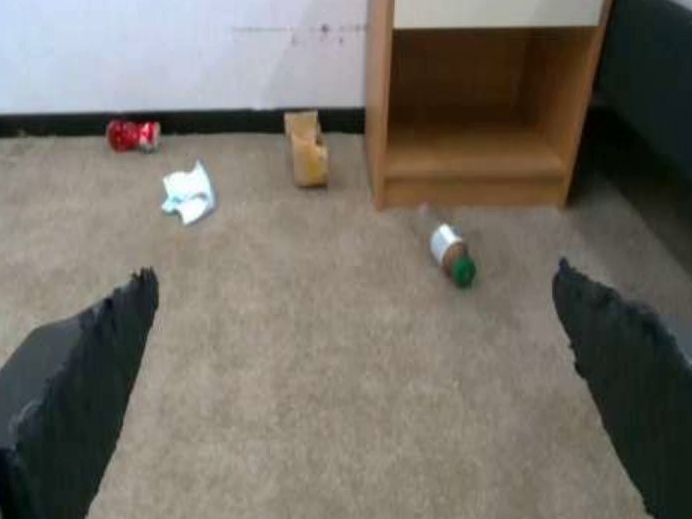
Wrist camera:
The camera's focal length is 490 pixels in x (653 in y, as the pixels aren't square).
Input: Depth of the spot at (220, 88) from the viewer? Answer in a sentence.
Output: The spot at (220, 88) has a depth from the camera of 1203 millimeters.
Input: Depth of the red can seen at (134, 134) from the viewer? Answer in a sentence.
Output: The red can seen at (134, 134) has a depth from the camera of 1147 millimeters.
Input: Depth of the tissue seen at (188, 192) from the viewer? Answer in a sentence.
Output: The tissue seen at (188, 192) has a depth from the camera of 1001 millimeters.
Input: Depth of the spot at (45, 158) from the viewer? Answer in a sentence.
Output: The spot at (45, 158) has a depth from the camera of 1135 millimeters.
